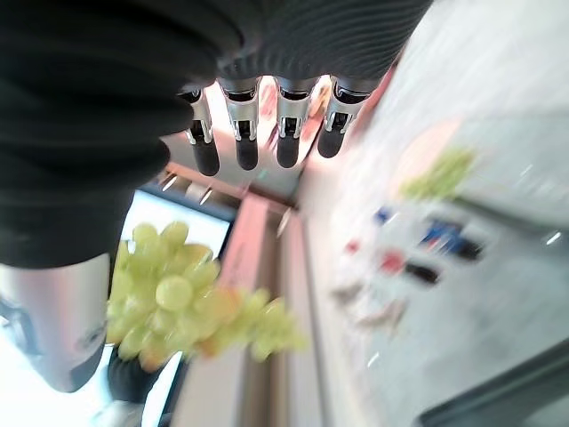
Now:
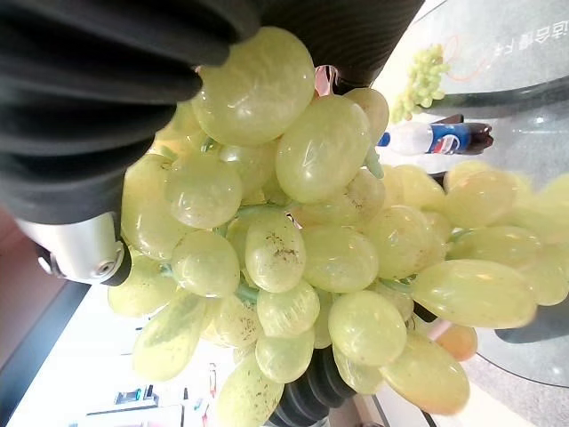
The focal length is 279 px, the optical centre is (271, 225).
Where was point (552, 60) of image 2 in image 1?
out of view
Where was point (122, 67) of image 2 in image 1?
on the gripper
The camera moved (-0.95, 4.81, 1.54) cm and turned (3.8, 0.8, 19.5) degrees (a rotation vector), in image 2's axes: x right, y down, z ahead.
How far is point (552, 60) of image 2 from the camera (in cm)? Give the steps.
In image 1: out of view, so can't triangulate
Depth ≈ 46.2 cm
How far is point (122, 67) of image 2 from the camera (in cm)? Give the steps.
In image 1: it moves with the camera, so can't triangulate
Depth ≈ 4.5 cm
